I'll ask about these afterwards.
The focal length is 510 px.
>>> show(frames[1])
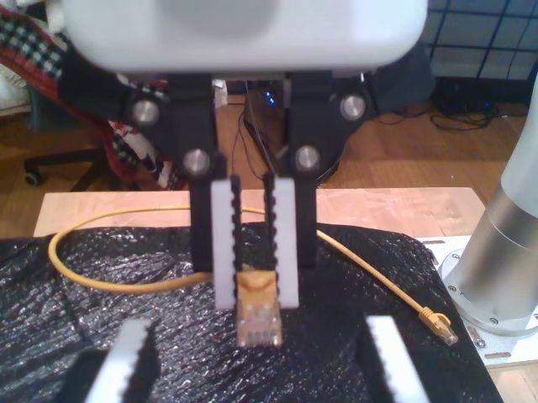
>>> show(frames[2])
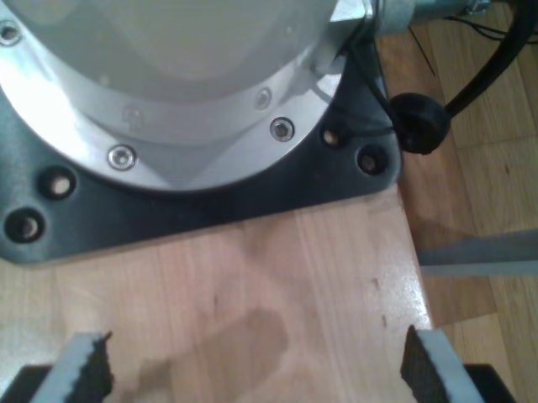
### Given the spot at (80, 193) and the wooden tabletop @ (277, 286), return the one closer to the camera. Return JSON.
{"estimate": "spot at (80, 193)"}

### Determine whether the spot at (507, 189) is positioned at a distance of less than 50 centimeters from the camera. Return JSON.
{"estimate": false}

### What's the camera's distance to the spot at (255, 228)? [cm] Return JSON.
{"estimate_cm": 19.0}

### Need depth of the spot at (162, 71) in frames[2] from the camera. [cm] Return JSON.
{"estimate_cm": 8.4}

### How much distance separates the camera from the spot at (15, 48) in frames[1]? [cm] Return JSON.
{"estimate_cm": 101.7}

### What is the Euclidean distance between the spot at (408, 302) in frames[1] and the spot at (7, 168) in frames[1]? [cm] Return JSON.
{"estimate_cm": 185.2}

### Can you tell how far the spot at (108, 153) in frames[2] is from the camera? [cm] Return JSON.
{"estimate_cm": 15.2}

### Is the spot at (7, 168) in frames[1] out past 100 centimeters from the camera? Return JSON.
{"estimate": true}

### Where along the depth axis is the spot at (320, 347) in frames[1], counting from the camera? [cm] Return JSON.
{"estimate_cm": 46.8}

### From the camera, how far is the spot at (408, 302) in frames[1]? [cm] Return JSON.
{"estimate_cm": 51.8}

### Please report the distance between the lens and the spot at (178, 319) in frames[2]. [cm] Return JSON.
{"estimate_cm": 18.1}

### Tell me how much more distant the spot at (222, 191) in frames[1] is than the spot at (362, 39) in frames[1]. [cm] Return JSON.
{"estimate_cm": 2.8}

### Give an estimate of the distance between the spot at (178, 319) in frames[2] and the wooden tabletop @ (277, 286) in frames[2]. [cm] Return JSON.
{"estimate_cm": 3.7}

